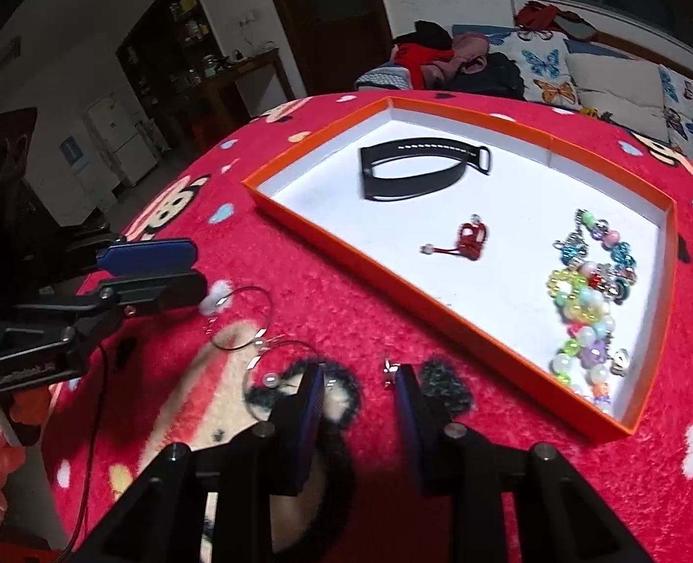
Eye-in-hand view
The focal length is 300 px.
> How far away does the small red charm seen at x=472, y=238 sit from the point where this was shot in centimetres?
approximately 16.3 cm
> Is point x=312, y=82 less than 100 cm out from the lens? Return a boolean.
false
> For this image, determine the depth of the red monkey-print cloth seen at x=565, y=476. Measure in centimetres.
approximately 5.0 cm
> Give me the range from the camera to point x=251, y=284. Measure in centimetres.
approximately 20.1 cm
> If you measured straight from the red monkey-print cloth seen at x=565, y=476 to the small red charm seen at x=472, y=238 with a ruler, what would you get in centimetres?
approximately 13.8 cm
